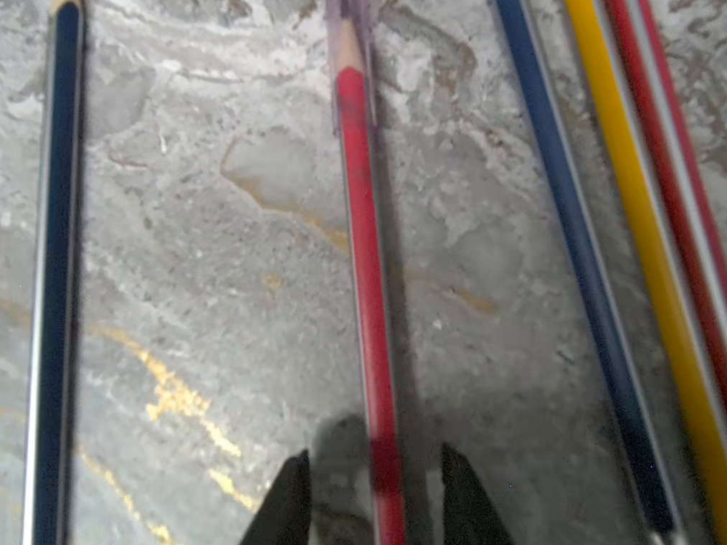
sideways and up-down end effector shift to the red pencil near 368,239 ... Left by 0.1 inches, up by 1.5 inches
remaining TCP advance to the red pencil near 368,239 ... 1.0 inches
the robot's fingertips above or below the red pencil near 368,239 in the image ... Below
